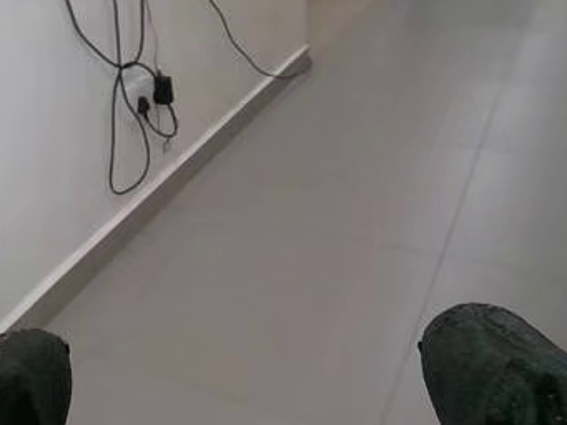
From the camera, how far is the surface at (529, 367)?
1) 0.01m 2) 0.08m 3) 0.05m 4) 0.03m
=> 2
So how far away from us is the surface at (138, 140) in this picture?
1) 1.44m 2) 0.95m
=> 1
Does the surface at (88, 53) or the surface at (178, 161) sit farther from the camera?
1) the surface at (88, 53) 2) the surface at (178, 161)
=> 2
